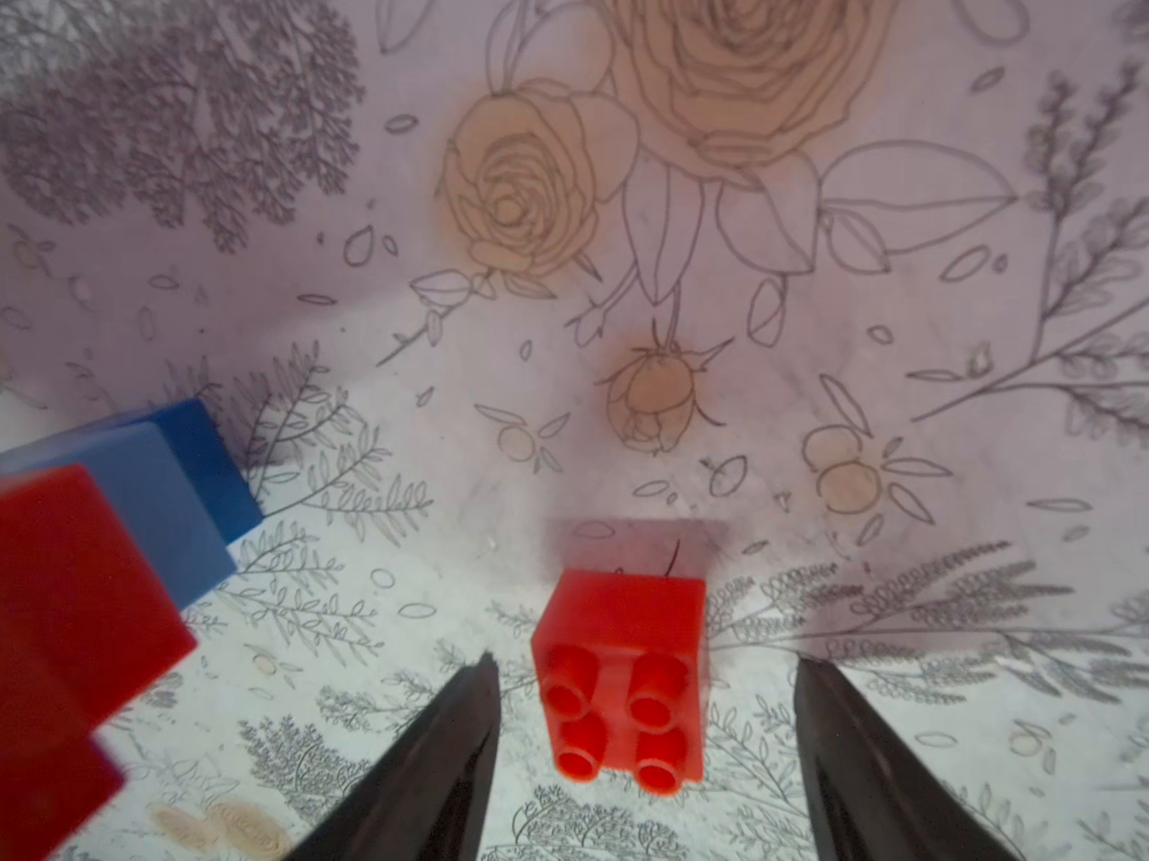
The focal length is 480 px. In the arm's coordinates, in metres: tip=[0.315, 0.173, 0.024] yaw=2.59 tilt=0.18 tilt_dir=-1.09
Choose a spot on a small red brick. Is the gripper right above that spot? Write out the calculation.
Small red brick: at (621, 671)
Going straight down, the gripper lands at: (668, 702)
Error right in the picture: about -0.008 m
Error up in the picture: about 0.011 m
Picture right, in the arm's axes = (cos(yaw), sin(yaw)) = (cos(2.59), sin(2.59)) = (-0.852, 0.524)
Picture up, in the arm's axes = (-sin(yaw), cos(yaw)) = (-0.524, -0.852)
Move = error right * picture right + error up * picture up = -0.008 * (-0.852, 0.524) + 0.011 * (-0.524, -0.852) = (0.001, -0.014) m
New position = tip + move = (0.315, 0.173) + (0.001, -0.014) = (0.316, 0.159) m
Distance to move = sqrt(0.001^2 + (-0.014)^2) = 0.014 m
Lined up (within 0.02 m)? 0.014 < 0.02, so yes
